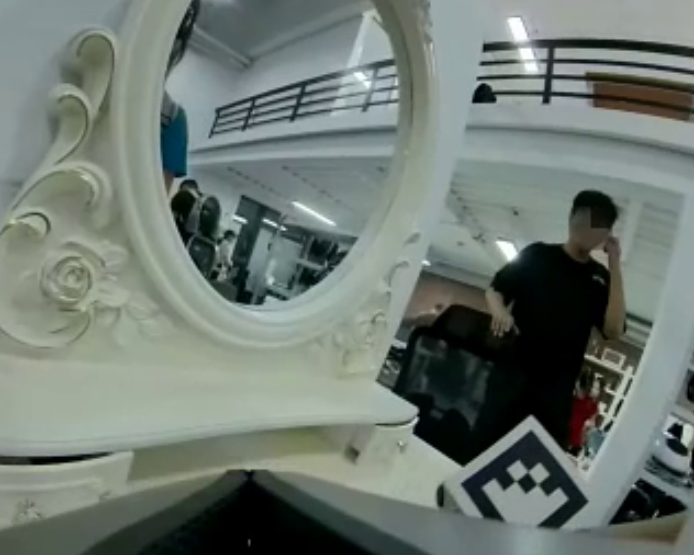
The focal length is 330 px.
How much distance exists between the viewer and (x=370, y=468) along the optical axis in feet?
1.690

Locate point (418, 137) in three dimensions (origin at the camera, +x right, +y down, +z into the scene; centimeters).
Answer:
(14.0, -26.0, 62.8)

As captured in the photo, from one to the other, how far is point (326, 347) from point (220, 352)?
21.2 centimetres

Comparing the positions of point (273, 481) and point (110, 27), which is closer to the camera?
point (273, 481)

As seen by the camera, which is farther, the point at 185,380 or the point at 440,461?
the point at 440,461

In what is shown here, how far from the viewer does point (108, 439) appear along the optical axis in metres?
0.192

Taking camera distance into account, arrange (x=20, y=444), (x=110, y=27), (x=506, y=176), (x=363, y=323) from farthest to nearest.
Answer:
1. (x=506, y=176)
2. (x=363, y=323)
3. (x=110, y=27)
4. (x=20, y=444)

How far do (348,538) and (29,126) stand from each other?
37.7 cm

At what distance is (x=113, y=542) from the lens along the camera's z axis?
1.76 inches

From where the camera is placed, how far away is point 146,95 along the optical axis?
0.835 ft

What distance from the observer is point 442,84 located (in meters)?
0.673

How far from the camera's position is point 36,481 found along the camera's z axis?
133 mm

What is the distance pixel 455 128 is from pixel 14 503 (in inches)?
38.33

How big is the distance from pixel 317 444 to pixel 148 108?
537 mm

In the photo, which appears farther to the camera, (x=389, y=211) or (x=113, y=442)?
(x=389, y=211)

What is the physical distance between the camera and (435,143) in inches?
25.22

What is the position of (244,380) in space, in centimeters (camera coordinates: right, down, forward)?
(-14.0, 14.6, 43.8)

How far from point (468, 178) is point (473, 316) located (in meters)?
2.308

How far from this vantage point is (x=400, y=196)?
640 mm

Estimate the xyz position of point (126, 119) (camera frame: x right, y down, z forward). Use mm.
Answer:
(-189, -153, 247)

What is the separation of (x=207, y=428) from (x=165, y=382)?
91mm

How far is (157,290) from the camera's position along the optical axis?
1.036 feet

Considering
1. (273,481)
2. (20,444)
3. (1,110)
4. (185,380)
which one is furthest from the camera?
(185,380)
